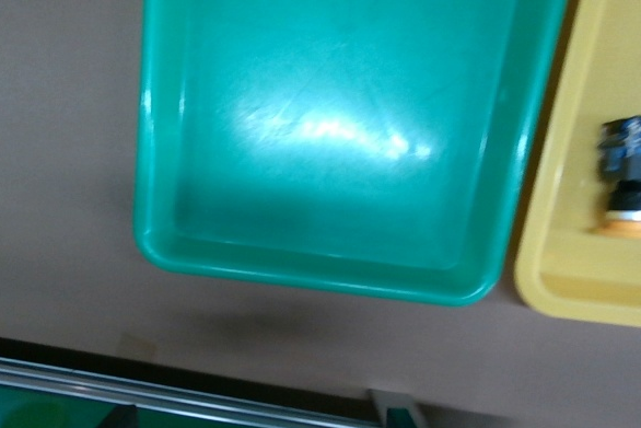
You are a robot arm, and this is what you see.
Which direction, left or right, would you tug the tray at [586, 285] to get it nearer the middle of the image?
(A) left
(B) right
(A) left
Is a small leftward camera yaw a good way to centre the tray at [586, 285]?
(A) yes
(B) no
(B) no
